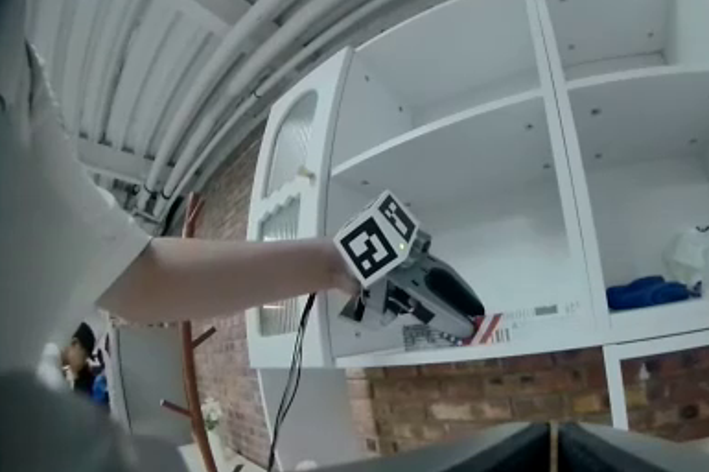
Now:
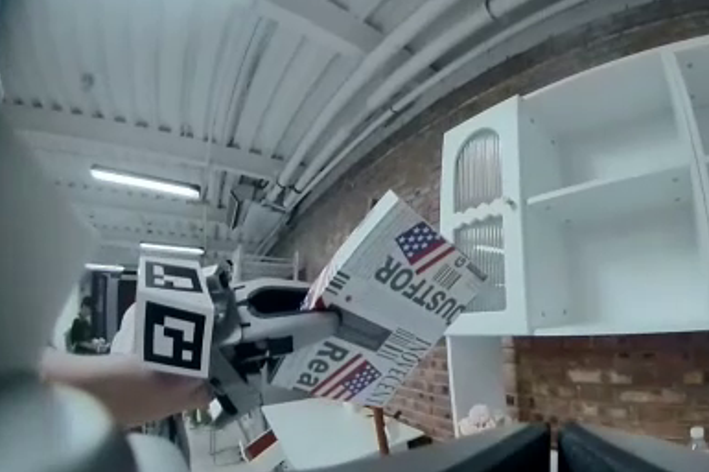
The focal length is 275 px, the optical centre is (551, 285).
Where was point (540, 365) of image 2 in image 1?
[398, 400]
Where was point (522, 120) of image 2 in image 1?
[349, 75]
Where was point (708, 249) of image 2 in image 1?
[573, 218]
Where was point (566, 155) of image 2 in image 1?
[418, 127]
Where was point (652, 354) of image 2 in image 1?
[531, 378]
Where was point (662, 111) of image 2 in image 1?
[534, 68]
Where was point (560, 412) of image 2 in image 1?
hidden
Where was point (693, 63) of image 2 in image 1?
out of view
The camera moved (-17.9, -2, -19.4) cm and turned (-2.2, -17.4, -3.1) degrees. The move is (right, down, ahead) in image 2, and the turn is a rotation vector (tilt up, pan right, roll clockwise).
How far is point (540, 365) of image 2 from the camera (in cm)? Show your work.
In image 1: (398, 400)
Lens distortion: too large to triangulate
Depth by eye ≈ 99.0 cm
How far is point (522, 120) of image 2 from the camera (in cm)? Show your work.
In image 1: (349, 75)
Lens distortion: too large to triangulate
Depth by eye ≈ 69.6 cm
